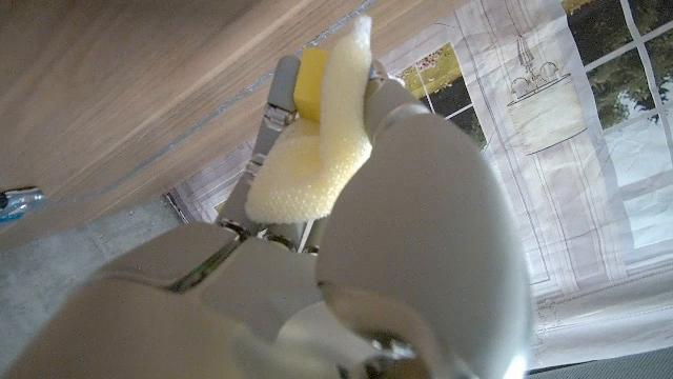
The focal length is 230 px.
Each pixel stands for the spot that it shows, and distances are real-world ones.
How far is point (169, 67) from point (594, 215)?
75.9 centimetres

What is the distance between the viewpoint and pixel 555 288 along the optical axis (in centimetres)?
56.4

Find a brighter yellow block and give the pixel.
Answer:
(311,84)

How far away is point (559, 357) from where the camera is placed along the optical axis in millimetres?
604

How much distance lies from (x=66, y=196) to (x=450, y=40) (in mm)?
690

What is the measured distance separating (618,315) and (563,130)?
0.436 metres

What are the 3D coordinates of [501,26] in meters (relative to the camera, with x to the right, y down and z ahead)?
(0.310, -0.306, 0.453)

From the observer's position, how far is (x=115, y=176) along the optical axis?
1.175ft

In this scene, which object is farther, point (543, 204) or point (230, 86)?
point (543, 204)

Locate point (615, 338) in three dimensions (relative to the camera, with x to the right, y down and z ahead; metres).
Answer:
(0.665, 0.314, 0.566)

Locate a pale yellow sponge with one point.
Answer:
(310, 158)

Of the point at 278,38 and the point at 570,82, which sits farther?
the point at 570,82

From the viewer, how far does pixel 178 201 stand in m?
0.736

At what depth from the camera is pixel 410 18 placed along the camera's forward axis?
0.374 meters

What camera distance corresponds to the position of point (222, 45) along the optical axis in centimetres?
20.0

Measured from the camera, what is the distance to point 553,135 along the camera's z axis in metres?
0.477

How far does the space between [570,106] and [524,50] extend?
0.454 ft

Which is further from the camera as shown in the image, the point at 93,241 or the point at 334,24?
the point at 93,241

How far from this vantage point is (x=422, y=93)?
504 millimetres
